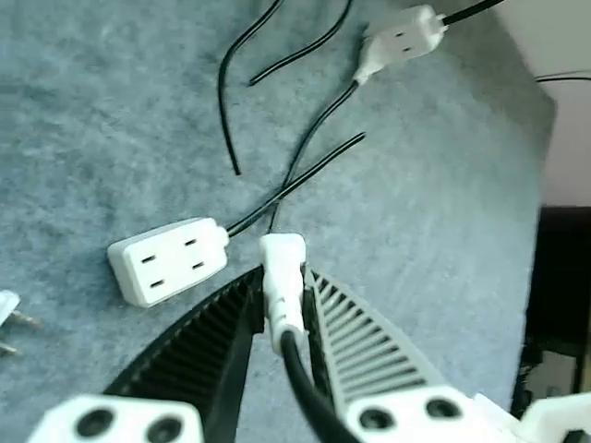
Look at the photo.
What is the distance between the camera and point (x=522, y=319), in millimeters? 572 mm from the camera.
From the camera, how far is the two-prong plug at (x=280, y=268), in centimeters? Estimated at 12.1 cm.
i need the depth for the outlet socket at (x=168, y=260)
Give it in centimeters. Maybe 19.1 cm.
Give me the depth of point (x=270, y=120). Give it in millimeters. I'd say 256 mm.
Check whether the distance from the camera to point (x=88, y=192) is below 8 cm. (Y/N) N
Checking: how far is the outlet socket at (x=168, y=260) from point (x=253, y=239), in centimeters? ~6.8 cm
